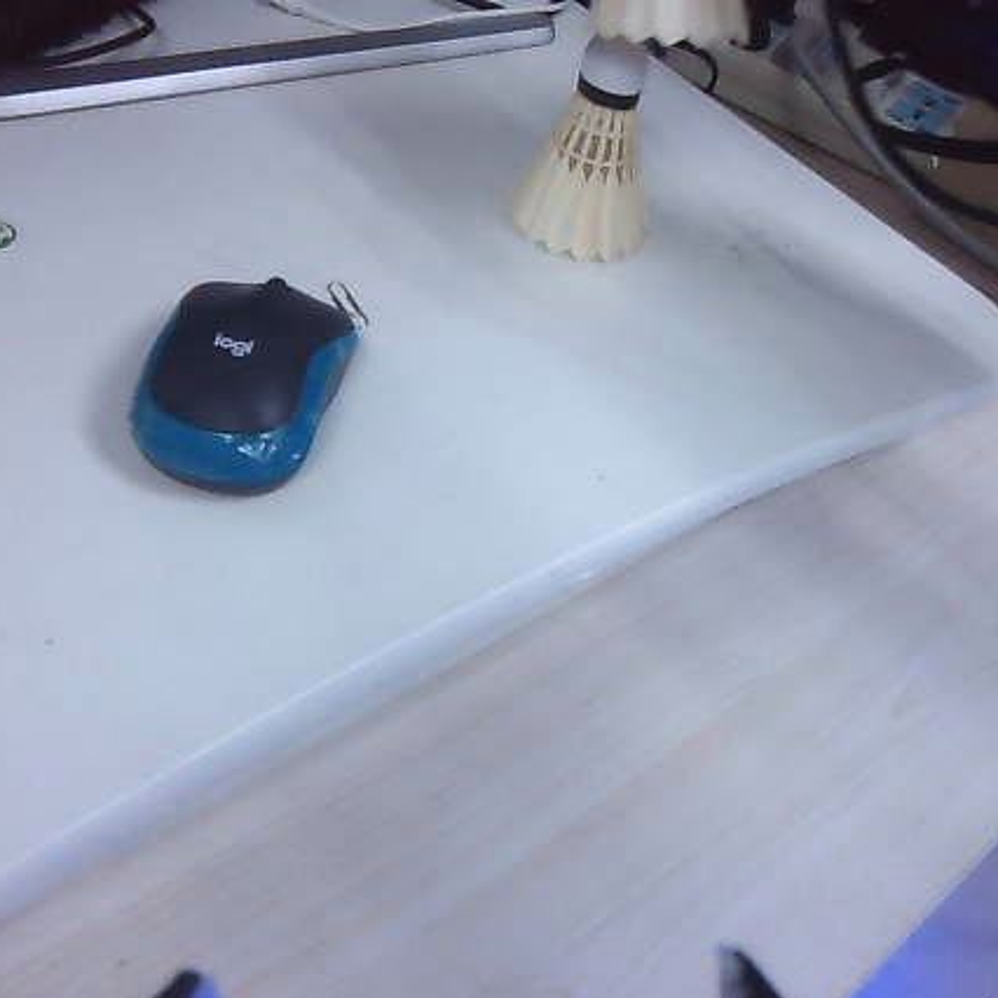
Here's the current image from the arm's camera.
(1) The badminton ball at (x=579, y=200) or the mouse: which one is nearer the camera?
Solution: The mouse.
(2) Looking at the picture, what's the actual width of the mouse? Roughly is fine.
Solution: 0.05 m.
